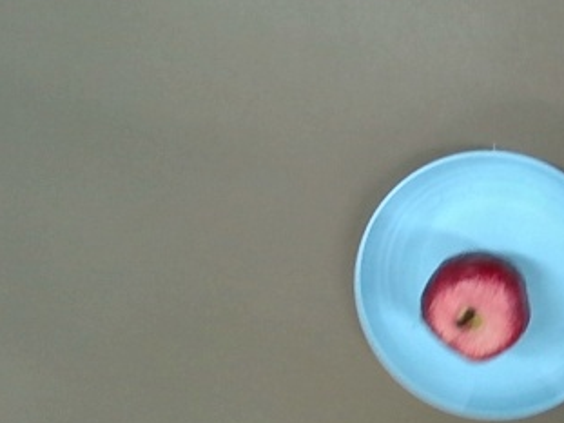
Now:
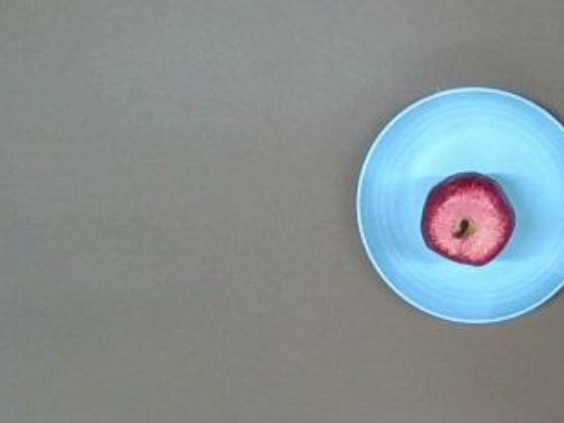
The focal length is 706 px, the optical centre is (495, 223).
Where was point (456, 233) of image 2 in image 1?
[457, 320]
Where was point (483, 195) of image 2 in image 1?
[501, 291]
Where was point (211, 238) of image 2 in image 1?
[195, 223]
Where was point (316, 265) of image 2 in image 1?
[299, 288]
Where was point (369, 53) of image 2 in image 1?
[424, 78]
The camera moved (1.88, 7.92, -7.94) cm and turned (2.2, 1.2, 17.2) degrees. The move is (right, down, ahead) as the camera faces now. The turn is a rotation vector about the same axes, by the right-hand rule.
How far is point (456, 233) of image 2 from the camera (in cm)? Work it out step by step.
In image 1: (457, 320)
Lens distortion: small
Without the rotation = (457, 320) rotated by (-2.2, -1.2, -17.2) degrees = (477, 357)
Disparity in y = 357 - 233 = 124 px
Pixels from centre = 357 - 223 = 134 px
Depth = (focal length * move down - pixels from centre * move ahead) / disparity = (706 * 7.92 - 134 * (-7.94)) / 124 = (5591.52 - (-1063.96)) / 124 = 6655.48 / 124 = 53.7 cm
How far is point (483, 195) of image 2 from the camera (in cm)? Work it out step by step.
In image 1: (501, 291)
Lens distortion: small
Without the rotation = (501, 291) rotated by (-2.2, -1.2, -17.2) degrees = (510, 315)
Disparity in y = 315 - 195 = 120 px
Pixels from centre = 315 - 223 = 92 px
Depth = (focal length * move down - pixels from centre * move ahead) / disparity = (706 * 7.92 - 92 * (-7.94)) / 120 = (5591.52 - (-730.48)) / 120 = 6322 / 120 = 52.7 cm
